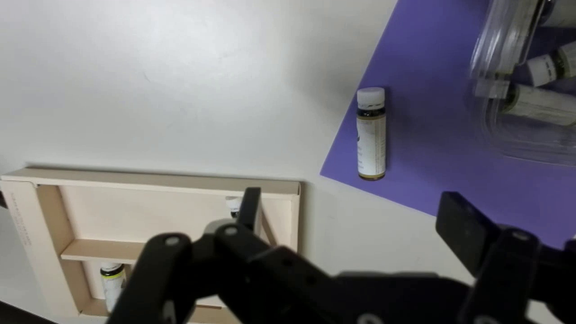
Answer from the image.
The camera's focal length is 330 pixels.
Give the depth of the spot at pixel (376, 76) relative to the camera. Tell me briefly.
27.5 cm or so.
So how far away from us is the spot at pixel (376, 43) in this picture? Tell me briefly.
Close to 26.5 cm.
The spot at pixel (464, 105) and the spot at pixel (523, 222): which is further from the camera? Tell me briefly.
The spot at pixel (523, 222), by depth.
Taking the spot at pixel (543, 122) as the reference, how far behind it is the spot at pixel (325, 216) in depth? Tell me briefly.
Estimated 6.8 cm.
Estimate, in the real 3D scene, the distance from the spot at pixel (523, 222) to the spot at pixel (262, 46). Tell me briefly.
Straight line: 29.9 cm.
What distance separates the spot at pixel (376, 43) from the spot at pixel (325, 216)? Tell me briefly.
17.1 cm or so.
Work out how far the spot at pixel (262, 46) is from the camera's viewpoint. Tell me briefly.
27.2 cm from the camera.
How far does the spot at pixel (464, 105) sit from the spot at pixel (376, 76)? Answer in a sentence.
It comes to 7.9 cm.
